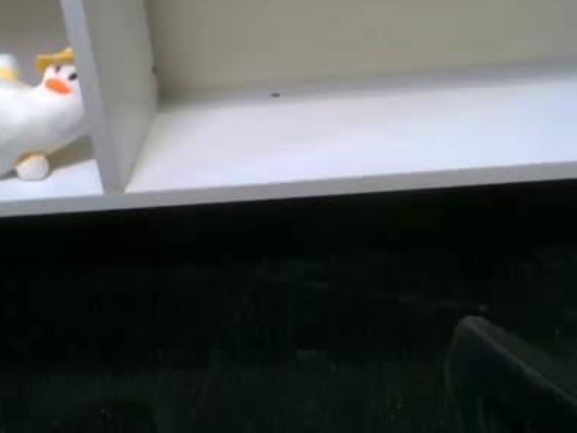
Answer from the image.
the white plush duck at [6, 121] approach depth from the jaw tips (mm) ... 224
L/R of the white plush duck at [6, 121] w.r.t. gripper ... left
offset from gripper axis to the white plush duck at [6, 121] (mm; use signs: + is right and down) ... [-145, 51]
